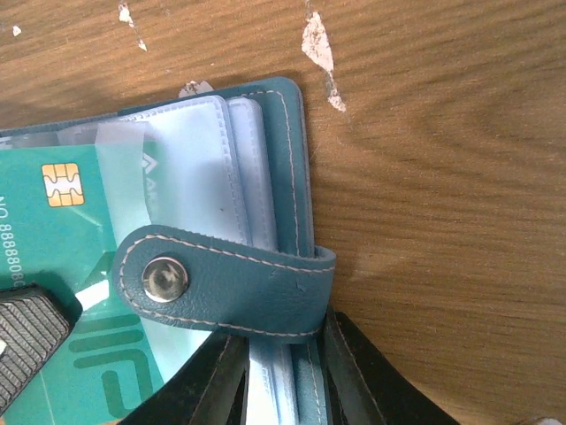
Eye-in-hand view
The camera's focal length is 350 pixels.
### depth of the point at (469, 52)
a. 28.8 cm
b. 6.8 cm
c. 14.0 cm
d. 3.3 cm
b.

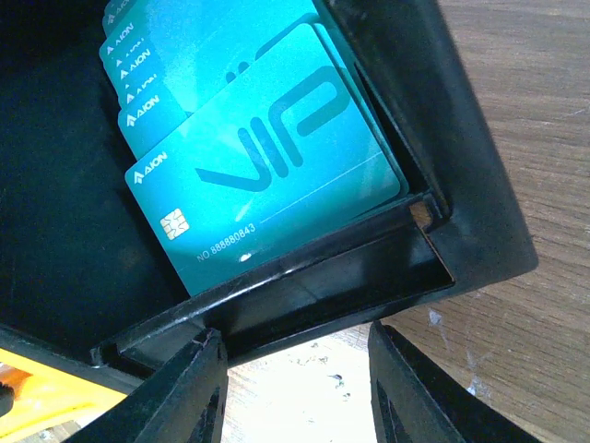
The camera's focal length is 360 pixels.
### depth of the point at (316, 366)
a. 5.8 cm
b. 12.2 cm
b.

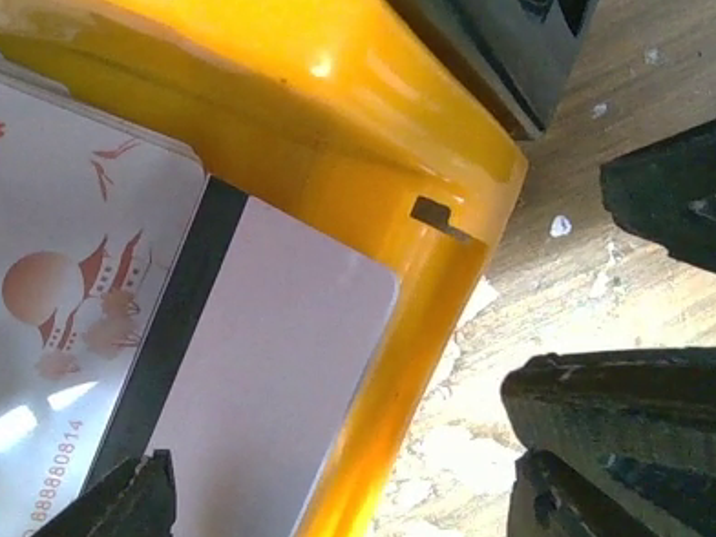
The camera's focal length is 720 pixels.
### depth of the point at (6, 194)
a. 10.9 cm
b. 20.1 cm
a.

